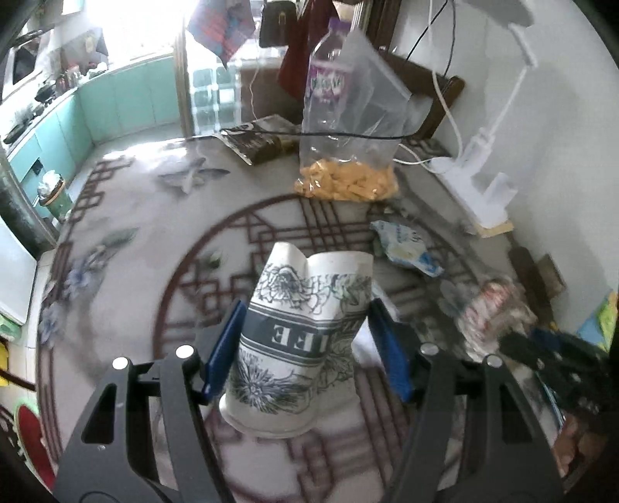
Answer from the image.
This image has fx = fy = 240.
For this photo, is the dark packet seen at [255, 139] or the bottle seen at [325, 88] closer to the camera? bottle
From the viewpoint of this shot, is the patterned table seen at [135, 216] under 680 mm away? yes
distance from camera to the blue-and-white wrapper seen at [406, 251] (millimeters)? Leave out the unit. 288
From the camera, how far is the spot at [416, 249] (millimeters)? Leave out the unit. 293
Report the depth value at the crushed paper cup seen at [301, 336]. [millimeters] Leave out the unit. 82
camera to the spot at [202, 267] distance pls
[millimeters] Leave out the unit. 258
Which has the larger depth value, the spot at [126, 198] or the spot at [144, 70]? spot at [144, 70]
